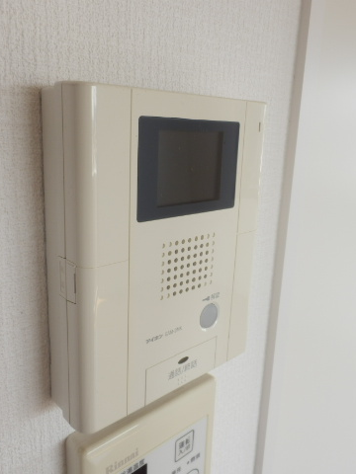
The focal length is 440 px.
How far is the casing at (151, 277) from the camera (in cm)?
28.9
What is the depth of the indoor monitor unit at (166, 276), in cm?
28.9
